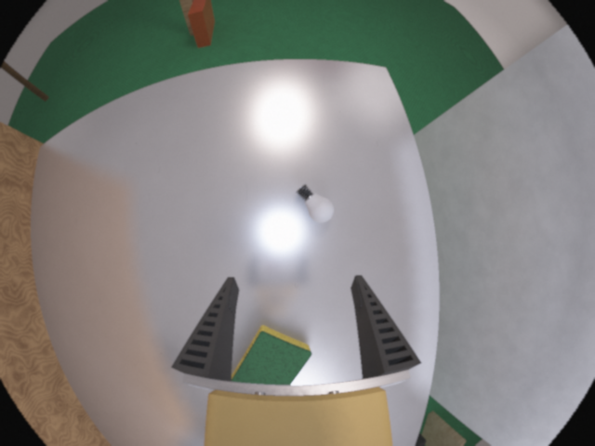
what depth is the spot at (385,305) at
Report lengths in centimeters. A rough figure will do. 26cm
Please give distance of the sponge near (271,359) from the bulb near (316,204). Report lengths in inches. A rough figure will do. 8in
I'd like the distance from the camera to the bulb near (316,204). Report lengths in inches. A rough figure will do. 9in
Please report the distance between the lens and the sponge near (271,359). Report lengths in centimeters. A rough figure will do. 21cm
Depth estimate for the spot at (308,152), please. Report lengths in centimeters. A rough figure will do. 26cm
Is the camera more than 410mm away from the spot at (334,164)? no
